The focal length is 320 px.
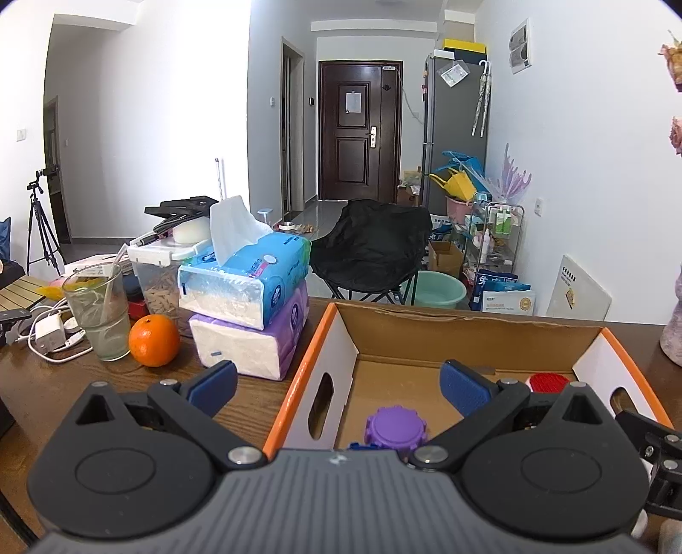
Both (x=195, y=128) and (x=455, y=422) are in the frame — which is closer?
(x=455, y=422)

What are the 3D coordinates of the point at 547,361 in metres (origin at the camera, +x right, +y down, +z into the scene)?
(0.242, 0.089, 0.306)

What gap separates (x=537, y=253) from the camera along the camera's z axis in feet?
4.78

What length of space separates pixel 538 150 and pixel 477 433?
187.7 centimetres

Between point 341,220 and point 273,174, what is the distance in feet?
5.57

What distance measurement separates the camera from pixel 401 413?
25.6cm

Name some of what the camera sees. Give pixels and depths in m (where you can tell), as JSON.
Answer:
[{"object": "cardboard box", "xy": [469, 336], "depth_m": 0.312}, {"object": "dark door", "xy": [356, 132], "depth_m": 4.075}, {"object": "tissue packs", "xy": [252, 277], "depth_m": 0.276}, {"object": "wooden table", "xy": [51, 383]}]

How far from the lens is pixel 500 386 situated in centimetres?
9.3

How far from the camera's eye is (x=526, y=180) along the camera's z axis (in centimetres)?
161.0

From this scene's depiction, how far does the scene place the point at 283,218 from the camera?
338.8 cm

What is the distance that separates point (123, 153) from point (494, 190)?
10.804ft

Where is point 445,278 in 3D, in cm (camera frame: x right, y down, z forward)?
(64.6, -3.4, 188.2)

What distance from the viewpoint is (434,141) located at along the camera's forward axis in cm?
247.3

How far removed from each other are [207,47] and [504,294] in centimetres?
281.0

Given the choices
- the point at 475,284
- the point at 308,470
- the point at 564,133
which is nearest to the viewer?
the point at 308,470

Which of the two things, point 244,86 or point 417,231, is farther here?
point 244,86

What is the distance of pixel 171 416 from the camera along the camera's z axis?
0.229ft

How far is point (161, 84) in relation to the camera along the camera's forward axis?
2.10m
